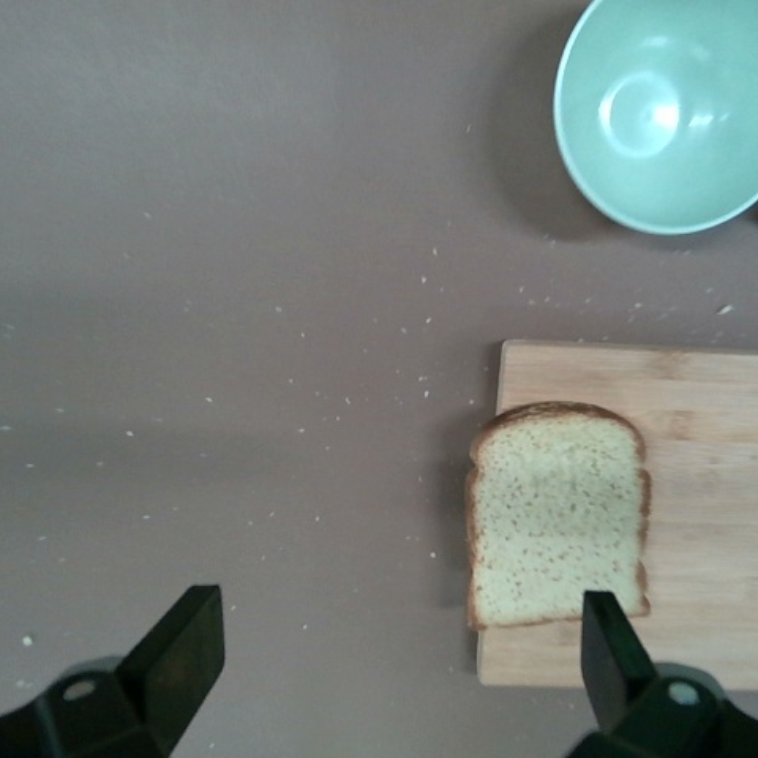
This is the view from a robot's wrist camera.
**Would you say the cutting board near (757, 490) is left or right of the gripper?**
right

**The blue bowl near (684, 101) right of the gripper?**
yes

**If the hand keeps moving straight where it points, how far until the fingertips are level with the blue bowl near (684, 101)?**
171mm

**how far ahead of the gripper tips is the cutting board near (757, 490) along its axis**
210mm

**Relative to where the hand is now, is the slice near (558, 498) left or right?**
right

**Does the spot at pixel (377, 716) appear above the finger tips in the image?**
no

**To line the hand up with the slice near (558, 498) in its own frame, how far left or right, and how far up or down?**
right by 77mm, down by 31mm

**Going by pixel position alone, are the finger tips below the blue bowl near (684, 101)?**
yes

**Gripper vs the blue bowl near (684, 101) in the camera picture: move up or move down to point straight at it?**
up

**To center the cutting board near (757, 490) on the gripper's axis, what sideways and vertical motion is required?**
right by 205mm, down by 33mm

